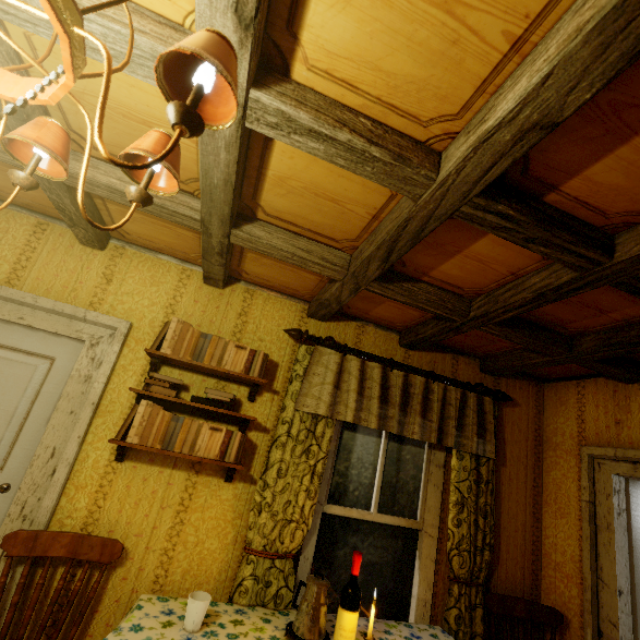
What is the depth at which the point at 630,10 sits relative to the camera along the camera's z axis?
0.71 meters

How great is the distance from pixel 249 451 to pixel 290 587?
0.86m

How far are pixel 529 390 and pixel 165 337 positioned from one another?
325 cm

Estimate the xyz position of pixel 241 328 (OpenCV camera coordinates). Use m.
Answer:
(-0.59, 0.07, 2.65)

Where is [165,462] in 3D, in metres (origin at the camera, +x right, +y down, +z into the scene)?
(-1.01, 0.93, 2.26)

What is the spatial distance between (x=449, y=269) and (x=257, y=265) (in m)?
1.27

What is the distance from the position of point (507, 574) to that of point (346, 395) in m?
2.03

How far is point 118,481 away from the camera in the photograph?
2163mm

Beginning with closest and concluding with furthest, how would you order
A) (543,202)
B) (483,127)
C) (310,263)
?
(483,127)
(543,202)
(310,263)

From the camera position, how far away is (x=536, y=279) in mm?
1773

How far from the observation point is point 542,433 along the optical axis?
10.6ft

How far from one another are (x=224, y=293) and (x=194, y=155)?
1.24 meters

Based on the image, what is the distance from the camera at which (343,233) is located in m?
1.87

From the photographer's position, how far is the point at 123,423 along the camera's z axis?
81.3 inches

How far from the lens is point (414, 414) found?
2.66m

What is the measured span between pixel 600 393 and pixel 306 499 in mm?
2560

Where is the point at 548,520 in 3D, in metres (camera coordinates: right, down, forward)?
(1.97, 1.73, 2.93)

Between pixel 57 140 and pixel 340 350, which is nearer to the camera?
pixel 57 140

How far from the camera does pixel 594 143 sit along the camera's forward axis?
1.11 metres

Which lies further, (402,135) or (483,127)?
(402,135)

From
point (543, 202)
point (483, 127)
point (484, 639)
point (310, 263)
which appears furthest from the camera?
point (484, 639)

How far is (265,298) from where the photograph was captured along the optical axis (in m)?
2.77

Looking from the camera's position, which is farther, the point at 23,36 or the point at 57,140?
the point at 23,36
